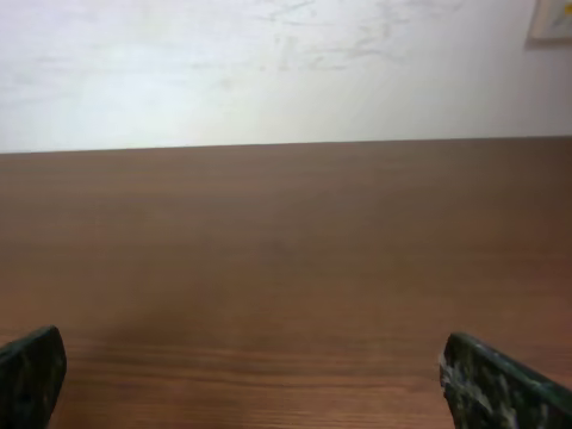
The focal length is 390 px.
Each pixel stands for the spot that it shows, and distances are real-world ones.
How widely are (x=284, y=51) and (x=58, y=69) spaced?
0.33 metres

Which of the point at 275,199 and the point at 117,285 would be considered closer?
the point at 117,285

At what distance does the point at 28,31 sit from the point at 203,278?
46.0cm

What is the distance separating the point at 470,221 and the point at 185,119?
0.42 meters

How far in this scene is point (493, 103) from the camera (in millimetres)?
582

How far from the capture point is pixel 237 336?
29.8cm

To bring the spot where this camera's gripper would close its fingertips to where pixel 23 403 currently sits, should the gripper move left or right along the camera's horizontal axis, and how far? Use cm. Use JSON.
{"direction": "left", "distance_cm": 4.6}

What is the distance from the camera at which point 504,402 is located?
0.251ft

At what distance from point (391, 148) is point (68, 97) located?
49.8 centimetres

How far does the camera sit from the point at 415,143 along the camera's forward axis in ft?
1.98

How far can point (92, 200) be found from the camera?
18.82 inches

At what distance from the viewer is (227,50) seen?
1.761ft

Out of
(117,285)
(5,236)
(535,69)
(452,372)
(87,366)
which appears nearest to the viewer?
(452,372)

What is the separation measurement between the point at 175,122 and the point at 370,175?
0.31 m

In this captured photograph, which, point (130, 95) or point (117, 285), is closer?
point (117, 285)

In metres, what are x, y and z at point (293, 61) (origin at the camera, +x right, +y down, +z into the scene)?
(0.010, -0.216, 0.546)

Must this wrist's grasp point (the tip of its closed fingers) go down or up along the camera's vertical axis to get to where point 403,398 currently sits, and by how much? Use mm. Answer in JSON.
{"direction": "down", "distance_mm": 85}

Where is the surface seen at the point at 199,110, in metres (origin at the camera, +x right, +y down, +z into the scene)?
(-0.133, -0.159, 0.582)

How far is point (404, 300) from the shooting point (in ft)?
1.08

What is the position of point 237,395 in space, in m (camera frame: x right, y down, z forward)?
(-0.033, 0.121, 0.257)

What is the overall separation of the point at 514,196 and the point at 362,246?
0.21 meters

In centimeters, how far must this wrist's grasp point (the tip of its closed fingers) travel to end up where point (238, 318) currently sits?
22.7

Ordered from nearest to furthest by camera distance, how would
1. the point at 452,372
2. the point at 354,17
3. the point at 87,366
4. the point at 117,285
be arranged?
the point at 452,372 < the point at 87,366 < the point at 117,285 < the point at 354,17

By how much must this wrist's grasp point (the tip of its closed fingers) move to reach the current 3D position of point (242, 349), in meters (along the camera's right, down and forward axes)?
(-0.025, 0.067, 0.194)

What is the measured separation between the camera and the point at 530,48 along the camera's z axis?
21.32 inches

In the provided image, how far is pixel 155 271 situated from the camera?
0.36 m

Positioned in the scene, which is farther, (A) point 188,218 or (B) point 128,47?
(B) point 128,47
